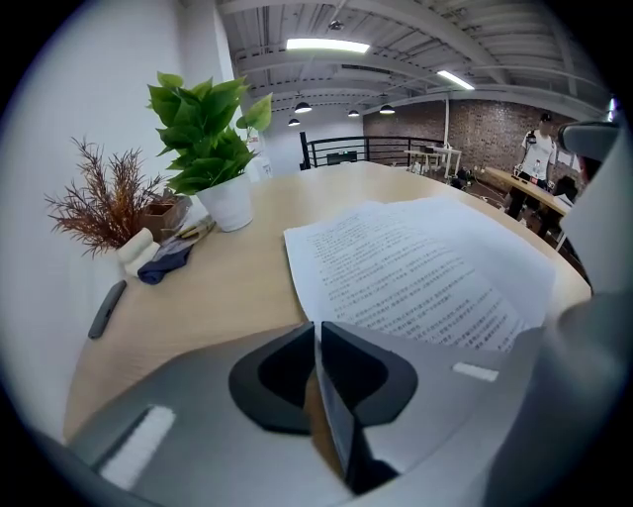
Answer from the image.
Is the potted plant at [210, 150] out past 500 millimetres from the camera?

No

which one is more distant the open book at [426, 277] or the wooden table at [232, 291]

wooden table

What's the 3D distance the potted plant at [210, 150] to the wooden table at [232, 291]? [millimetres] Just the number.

233

